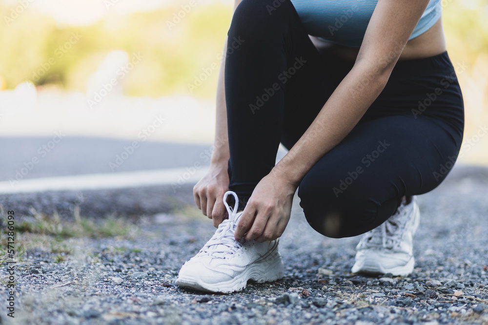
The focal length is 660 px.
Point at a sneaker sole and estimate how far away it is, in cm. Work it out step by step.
Pixel: (241, 279)
Edge pixels: (174, 283), (284, 267)
Size in the image = √((284 − 174)² + (283 − 267)²) = 111 px
Real size ≈ 22.4 cm
Distance = focal length × real size / size in the image = 660 × 22.4 / 111 = 133.2 cm
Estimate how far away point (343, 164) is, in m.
1.268
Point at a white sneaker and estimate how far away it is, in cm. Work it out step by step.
Pixel: (231, 260)
Edge pixels: (178, 275), (276, 247)
Size in the image = √((276 − 178)² + (275 − 247)²) = 102 px
Real size ≈ 20.1 cm
Distance = focal length × real size / size in the image = 660 × 20.1 / 102 = 130.1 cm
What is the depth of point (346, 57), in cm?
147.3
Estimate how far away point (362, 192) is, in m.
1.266
